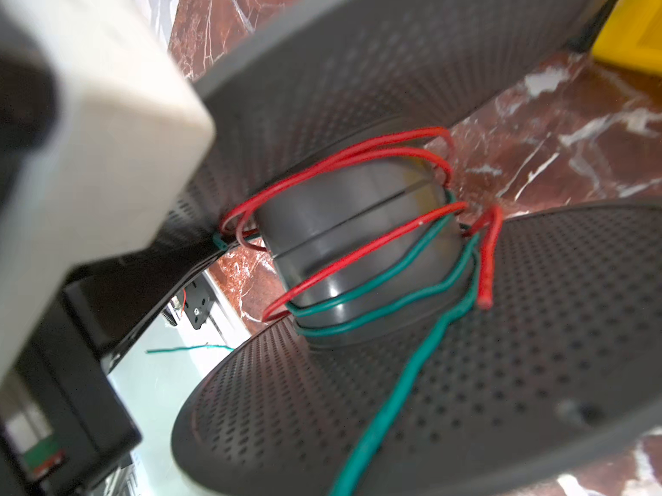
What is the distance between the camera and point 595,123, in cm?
approximately 19.1 cm

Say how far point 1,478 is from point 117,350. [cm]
approximately 3.2 cm

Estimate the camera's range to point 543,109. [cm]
approximately 20.4 cm

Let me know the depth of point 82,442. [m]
approximately 0.060 m

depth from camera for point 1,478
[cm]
approximately 5.1 cm

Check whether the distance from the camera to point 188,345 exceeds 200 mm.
yes

